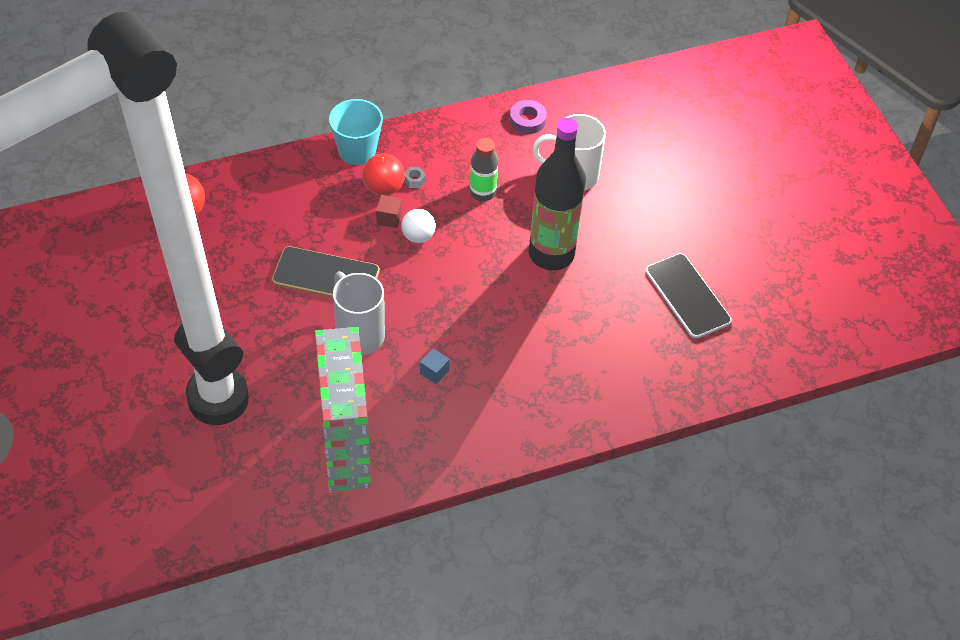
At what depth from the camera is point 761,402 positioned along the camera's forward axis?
7.563 ft

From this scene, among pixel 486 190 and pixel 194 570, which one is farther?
pixel 486 190

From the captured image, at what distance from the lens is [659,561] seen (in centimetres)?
294.7

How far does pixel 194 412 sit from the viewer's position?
2.233 m

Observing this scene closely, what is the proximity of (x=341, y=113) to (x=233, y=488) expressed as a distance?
0.700m

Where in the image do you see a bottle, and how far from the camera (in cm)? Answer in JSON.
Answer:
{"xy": [484, 170], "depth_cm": 245.4}

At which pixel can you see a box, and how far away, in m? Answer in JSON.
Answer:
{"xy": [343, 408], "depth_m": 2.039}

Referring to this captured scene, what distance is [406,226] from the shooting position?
242.5 cm

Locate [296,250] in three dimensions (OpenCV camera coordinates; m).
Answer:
(-0.296, -0.112, 2.431)

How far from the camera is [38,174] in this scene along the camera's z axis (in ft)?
11.347

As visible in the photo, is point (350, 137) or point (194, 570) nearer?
point (194, 570)

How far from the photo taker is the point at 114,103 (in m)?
3.596

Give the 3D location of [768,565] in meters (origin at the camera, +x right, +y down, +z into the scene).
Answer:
(0.565, 0.481, 2.951)

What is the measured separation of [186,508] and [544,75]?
6.123ft

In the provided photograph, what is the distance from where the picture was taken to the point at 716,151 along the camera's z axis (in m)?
2.603

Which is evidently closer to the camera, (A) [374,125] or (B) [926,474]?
(A) [374,125]

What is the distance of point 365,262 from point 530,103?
1.455 feet

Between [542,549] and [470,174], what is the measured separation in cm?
84.0

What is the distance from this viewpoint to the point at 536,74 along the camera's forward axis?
3707mm
